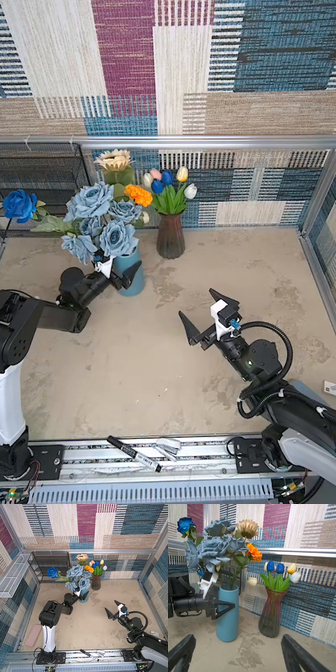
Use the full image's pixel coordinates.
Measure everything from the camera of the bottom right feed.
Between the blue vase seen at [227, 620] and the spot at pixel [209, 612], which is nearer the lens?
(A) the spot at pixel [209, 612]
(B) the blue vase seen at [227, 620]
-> (A)
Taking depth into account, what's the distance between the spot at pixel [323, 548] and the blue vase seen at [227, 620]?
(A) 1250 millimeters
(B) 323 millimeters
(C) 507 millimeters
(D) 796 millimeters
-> (C)
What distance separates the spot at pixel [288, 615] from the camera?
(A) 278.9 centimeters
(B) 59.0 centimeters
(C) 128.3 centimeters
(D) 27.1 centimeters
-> (B)
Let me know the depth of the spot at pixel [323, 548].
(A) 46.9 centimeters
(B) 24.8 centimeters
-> (A)
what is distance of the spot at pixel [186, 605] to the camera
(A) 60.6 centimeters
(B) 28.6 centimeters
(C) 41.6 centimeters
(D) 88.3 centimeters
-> (B)
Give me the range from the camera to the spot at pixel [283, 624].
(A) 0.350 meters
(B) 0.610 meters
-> (B)
